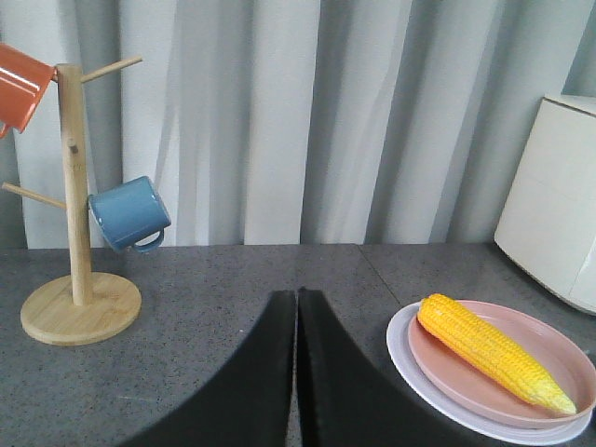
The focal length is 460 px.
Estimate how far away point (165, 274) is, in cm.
65.2
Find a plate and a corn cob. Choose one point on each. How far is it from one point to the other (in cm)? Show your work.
Plate: at (456, 371), depth ≈ 51.8 cm
Corn cob: at (489, 349), depth ≈ 50.2 cm
Gap across the image ≈ 4.1 cm
Depth gap = 51.8 − 50.2 = 1.6 cm
Straight-line distance = √(gap across the image² + depth gap²) = √(4.1² + 1.6²) = 4.4 cm
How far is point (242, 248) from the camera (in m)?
0.745
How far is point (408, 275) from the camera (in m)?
0.741
